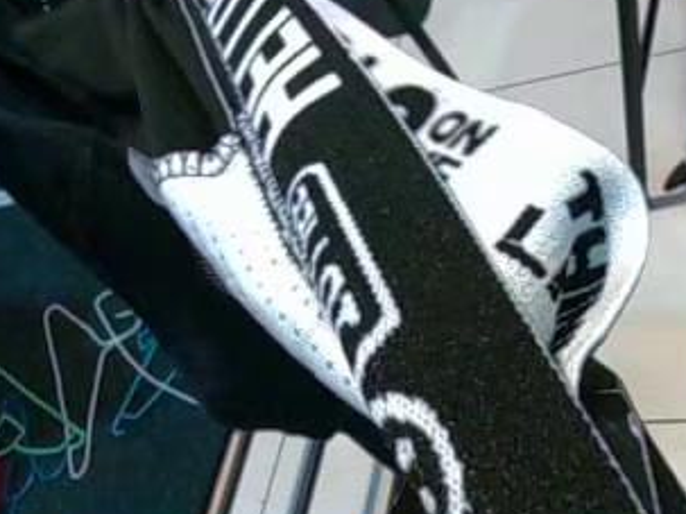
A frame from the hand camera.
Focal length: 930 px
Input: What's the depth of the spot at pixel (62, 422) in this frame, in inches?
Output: 59 in.
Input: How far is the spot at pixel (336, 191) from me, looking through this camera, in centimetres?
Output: 10 cm.
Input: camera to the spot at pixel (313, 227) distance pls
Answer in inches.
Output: 4 in.
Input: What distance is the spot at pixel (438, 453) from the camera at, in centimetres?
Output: 7 cm.
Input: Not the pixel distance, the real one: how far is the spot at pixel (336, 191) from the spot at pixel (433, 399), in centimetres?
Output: 3 cm.
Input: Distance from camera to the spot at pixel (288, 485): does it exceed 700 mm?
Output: Yep.
